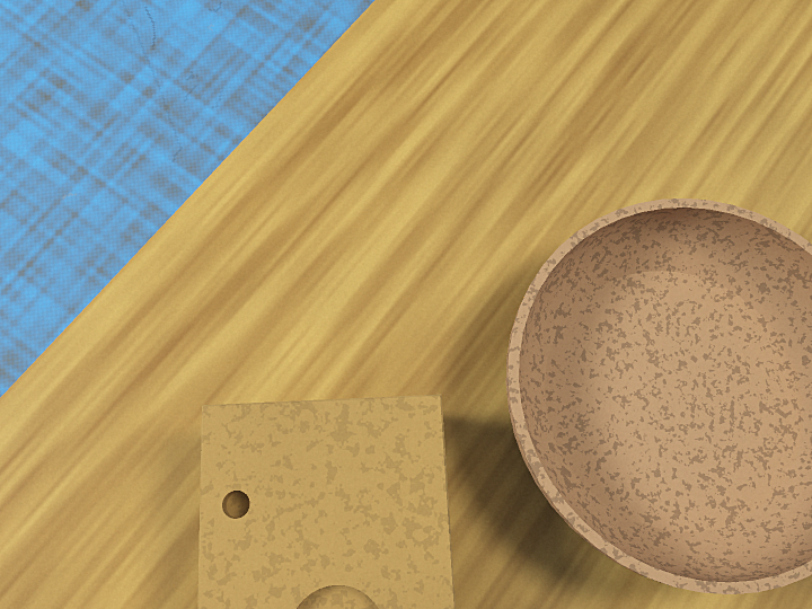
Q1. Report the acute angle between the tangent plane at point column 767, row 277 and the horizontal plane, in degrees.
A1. 51

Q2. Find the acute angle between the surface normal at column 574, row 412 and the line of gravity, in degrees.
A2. 0

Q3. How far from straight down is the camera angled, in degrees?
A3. 16

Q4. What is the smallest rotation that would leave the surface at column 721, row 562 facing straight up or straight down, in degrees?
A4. 56

